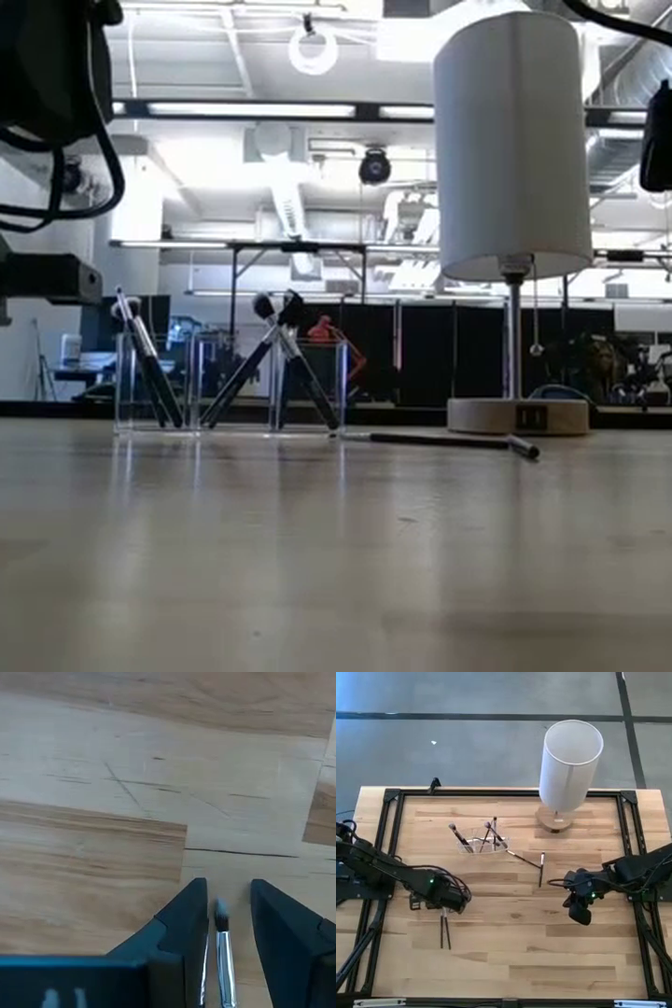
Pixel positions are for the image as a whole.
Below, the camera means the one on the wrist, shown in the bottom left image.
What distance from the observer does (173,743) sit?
0.095m

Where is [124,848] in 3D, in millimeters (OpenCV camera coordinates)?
(-15, 3, 109)

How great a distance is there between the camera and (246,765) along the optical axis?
94mm

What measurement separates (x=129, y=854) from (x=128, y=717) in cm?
4.5

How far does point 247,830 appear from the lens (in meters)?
0.101

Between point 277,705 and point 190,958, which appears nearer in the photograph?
point 190,958

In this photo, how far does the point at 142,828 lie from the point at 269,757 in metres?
0.048

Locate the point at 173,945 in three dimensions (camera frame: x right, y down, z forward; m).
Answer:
(0.001, 0.021, 0.060)

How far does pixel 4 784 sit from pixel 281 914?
0.096 meters

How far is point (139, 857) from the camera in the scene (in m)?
0.109

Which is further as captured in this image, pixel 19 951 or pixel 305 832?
pixel 19 951

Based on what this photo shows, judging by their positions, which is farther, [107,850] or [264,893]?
[107,850]

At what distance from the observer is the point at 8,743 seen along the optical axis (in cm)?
10.2

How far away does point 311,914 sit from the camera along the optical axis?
0.073 meters

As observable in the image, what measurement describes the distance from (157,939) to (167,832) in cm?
4.7

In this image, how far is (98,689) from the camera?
3.67 inches

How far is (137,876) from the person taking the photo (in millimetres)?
112
